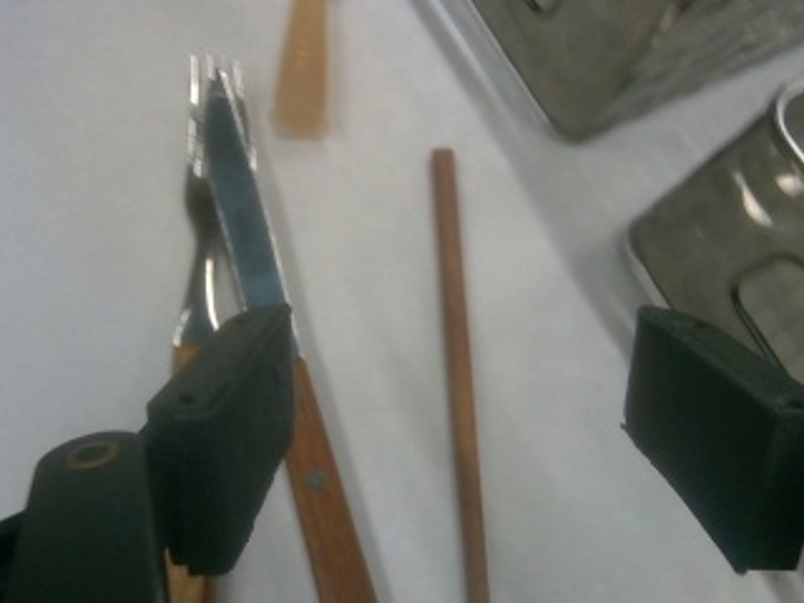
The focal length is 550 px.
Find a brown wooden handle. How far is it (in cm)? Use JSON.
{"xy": [335, 556], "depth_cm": 15.7}
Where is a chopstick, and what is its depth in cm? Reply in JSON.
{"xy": [443, 159], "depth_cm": 20.4}
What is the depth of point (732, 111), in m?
0.225
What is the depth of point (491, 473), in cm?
17.8
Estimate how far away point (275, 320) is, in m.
0.091
